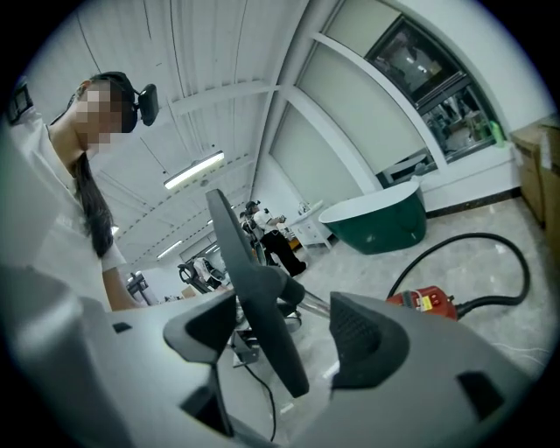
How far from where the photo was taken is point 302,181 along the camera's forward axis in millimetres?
2766

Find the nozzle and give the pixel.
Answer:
[248,271]

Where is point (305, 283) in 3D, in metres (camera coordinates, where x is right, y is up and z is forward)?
(0.344, -0.821, 1.746)

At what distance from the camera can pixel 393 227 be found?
1.015 m

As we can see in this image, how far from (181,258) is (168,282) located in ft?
4.208

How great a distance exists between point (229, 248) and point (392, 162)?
1.923 m

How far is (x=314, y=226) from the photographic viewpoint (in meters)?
2.275

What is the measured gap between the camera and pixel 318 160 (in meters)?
2.085

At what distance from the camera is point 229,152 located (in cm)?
259.2

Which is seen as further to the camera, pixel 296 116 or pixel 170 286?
pixel 170 286

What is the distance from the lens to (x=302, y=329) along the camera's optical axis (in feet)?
3.371

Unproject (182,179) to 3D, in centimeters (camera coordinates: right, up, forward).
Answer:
(-166.5, 76.9, 186.2)

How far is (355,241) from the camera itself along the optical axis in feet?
4.581

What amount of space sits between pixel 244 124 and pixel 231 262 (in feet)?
9.349

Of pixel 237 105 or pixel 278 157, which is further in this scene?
pixel 278 157

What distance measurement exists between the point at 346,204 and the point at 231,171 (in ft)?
8.714

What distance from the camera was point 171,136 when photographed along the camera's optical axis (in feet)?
4.417

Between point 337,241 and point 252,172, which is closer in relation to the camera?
point 337,241
